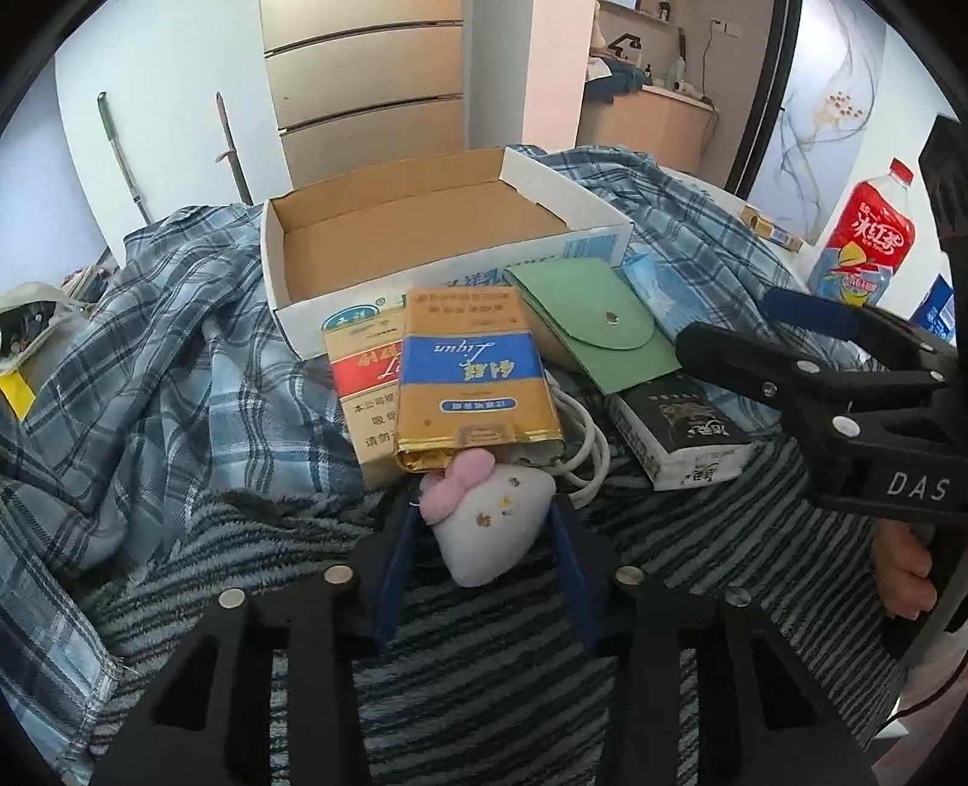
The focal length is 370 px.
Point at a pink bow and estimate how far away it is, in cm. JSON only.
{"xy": [445, 490], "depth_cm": 10.9}
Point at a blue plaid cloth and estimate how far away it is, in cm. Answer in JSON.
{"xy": [183, 394], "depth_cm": 17.5}
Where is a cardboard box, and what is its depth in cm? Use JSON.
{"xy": [364, 350], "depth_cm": 16.8}
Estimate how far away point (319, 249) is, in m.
0.258
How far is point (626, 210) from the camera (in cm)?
30.8
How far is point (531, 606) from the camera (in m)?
0.109
